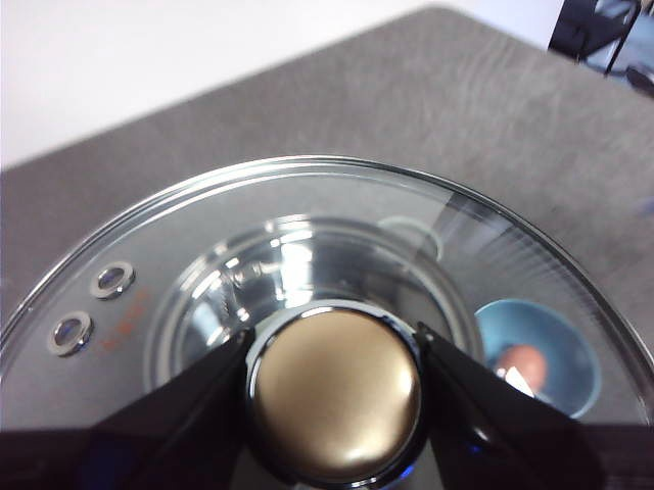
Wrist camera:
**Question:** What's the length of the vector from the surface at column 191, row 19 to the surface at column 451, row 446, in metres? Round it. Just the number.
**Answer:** 0.73

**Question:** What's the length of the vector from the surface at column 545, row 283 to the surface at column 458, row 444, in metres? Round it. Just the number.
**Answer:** 0.11

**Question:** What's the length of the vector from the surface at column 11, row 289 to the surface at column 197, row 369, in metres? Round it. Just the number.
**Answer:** 0.54

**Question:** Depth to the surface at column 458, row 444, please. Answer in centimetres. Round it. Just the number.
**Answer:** 9

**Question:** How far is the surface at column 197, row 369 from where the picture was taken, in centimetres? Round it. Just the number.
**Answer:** 10

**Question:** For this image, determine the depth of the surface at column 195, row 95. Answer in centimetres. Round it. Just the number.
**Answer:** 77

